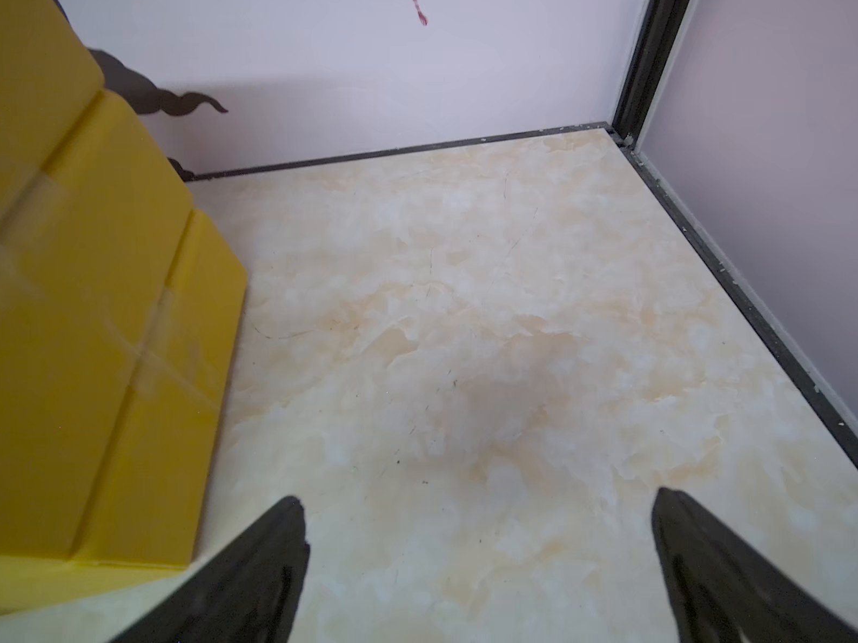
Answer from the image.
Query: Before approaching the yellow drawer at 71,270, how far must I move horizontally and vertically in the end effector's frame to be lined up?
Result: Left: 0.180 m, up: 0.030 m.
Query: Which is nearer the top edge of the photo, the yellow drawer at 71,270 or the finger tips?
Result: The yellow drawer at 71,270.
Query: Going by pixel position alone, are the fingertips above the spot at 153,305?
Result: No.
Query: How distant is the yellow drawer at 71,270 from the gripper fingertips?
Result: 0.201 m.
